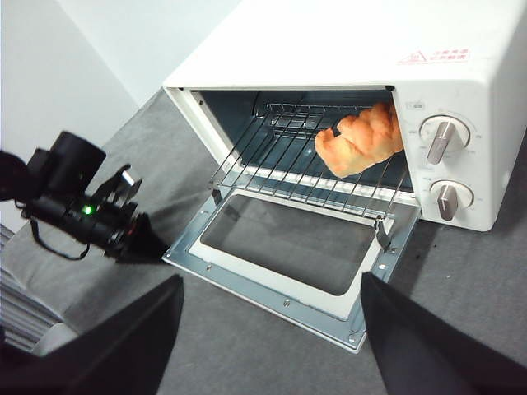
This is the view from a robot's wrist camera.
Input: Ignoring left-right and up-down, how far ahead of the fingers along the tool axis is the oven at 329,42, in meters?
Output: 0.274 m
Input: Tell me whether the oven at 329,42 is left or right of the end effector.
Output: right
